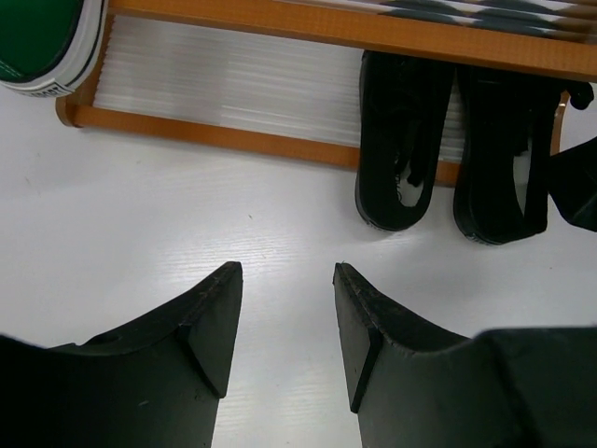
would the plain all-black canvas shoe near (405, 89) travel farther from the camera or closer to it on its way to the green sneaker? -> closer
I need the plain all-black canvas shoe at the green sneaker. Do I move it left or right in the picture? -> left
